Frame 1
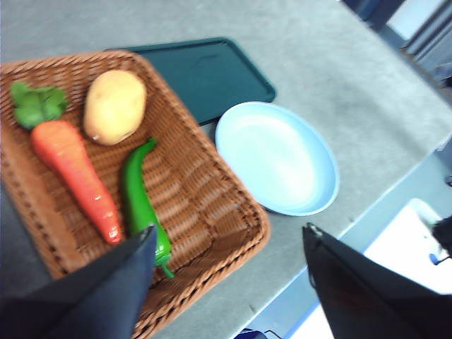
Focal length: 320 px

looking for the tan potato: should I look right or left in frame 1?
left

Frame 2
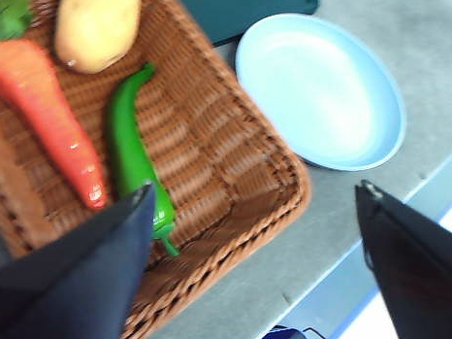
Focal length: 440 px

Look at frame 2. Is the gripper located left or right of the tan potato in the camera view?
right

